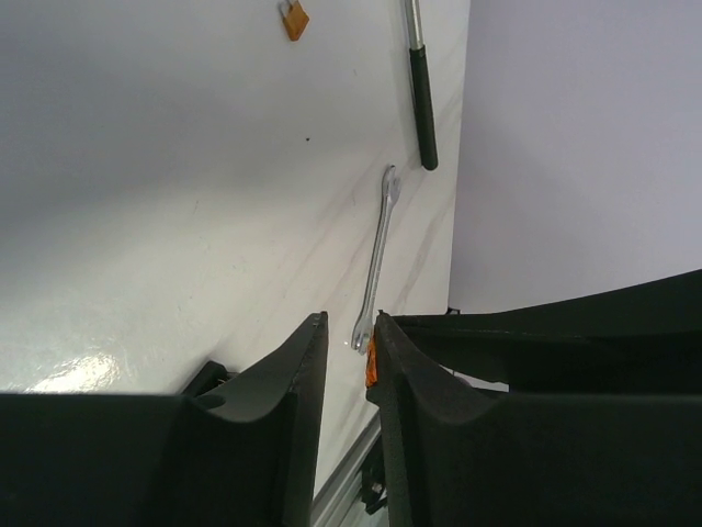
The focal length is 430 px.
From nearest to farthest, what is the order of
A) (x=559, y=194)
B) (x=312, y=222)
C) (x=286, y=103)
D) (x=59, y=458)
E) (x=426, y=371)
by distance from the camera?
(x=59, y=458) < (x=426, y=371) < (x=286, y=103) < (x=312, y=222) < (x=559, y=194)

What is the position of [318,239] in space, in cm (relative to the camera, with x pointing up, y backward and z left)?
(1.8, -30.1, 2.3)

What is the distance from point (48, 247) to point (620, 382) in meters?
0.194

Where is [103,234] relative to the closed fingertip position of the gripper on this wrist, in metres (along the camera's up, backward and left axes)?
(0.029, -0.007, 0.085)

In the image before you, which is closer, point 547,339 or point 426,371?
point 426,371

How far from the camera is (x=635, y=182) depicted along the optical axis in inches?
23.37

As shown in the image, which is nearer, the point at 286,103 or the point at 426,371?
the point at 426,371

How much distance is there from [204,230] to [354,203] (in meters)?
0.162

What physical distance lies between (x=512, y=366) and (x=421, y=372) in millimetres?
78

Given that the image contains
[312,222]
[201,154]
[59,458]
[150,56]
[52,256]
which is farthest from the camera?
[312,222]

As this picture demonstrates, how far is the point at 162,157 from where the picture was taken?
17.5 cm

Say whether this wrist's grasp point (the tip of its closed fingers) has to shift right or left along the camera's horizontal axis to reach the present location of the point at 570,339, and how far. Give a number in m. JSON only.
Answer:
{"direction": "right", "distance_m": 0.081}

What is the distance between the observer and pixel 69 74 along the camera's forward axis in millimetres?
138

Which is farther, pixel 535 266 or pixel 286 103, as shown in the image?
pixel 535 266

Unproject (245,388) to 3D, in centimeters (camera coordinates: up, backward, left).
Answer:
(-2.4, -8.4, 2.1)

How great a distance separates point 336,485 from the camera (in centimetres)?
40.1

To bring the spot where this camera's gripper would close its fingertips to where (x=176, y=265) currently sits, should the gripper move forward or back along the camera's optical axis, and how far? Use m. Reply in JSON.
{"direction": "forward", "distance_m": 0.040}

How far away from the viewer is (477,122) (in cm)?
64.3

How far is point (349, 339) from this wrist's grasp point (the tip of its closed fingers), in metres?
0.227

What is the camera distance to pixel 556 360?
15.3 centimetres

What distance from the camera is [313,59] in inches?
10.32

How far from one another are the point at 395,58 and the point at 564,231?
0.406 metres

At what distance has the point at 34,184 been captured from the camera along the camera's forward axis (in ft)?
0.439

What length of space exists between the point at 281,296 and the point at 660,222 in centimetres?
58.3

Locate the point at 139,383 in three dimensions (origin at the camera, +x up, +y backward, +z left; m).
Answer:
(-0.050, -0.181, 0.090)

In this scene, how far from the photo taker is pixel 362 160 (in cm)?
34.5

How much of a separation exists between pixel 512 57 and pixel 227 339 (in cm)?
59.2
